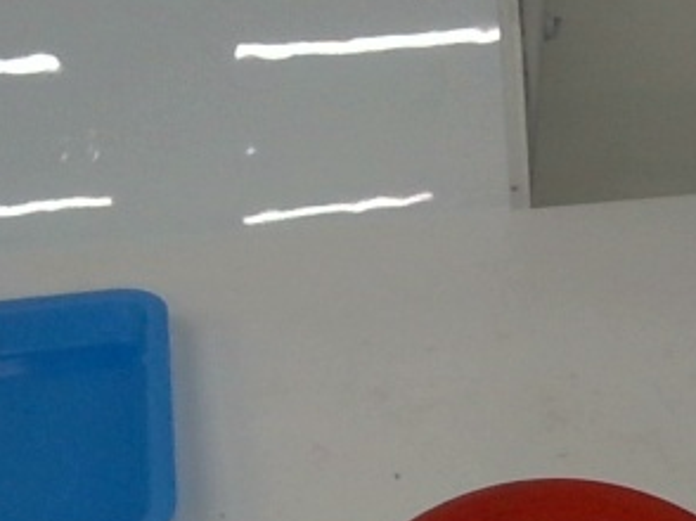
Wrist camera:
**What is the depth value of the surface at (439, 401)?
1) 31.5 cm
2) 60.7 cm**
2) 60.7 cm

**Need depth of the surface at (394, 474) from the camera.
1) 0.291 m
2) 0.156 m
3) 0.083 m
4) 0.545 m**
4) 0.545 m

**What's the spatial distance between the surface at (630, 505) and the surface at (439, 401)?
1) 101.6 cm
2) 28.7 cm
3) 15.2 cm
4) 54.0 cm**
4) 54.0 cm

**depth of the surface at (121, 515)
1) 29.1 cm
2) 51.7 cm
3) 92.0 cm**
2) 51.7 cm

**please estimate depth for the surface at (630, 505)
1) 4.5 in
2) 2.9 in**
2) 2.9 in

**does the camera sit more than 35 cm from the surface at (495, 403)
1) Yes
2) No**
1) Yes

